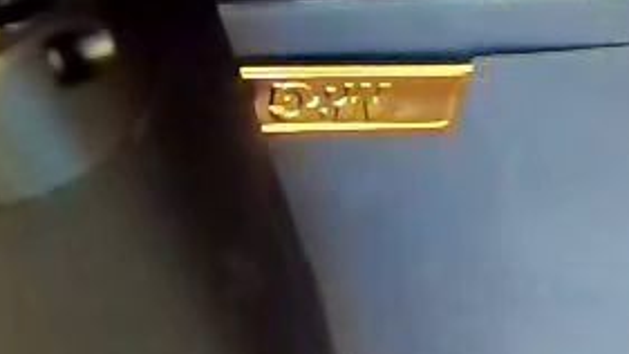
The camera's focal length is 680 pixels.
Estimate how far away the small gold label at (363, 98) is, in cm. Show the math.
Actual size: about 2.5 cm
Opposite edges: (254, 100), (462, 97)
Size in pixels = sqrt((462 - 254)^2 + (100 - 97)^2) = 208 px
Depth = focal length * actual size / size in pixels = 680 * 2.5 / 208 = 8.2 cm
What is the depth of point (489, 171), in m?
0.089
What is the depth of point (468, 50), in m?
0.076
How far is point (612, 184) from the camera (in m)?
0.101
